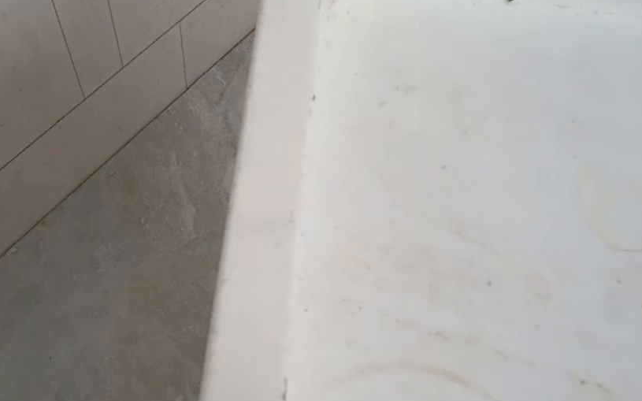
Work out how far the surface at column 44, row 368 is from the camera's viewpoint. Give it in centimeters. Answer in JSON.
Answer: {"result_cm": 32.6}
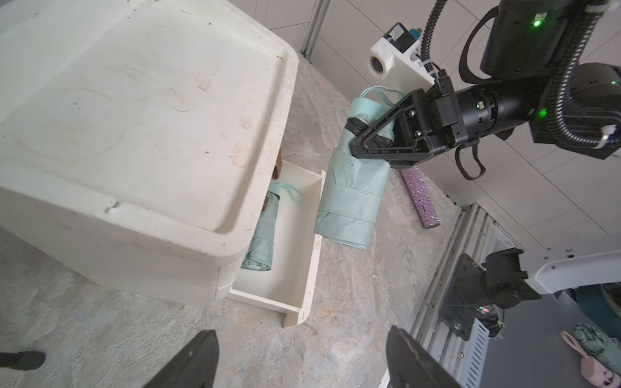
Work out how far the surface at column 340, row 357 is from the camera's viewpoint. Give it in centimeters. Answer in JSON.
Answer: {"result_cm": 38.9}
